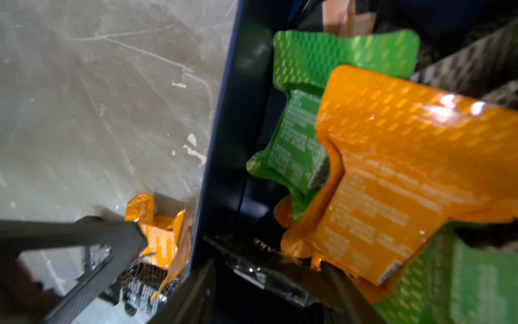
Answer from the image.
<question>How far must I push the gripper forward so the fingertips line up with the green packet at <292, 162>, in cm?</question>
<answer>about 2.4 cm</answer>
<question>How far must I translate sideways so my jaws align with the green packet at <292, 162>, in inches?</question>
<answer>0.6 in to the right</answer>
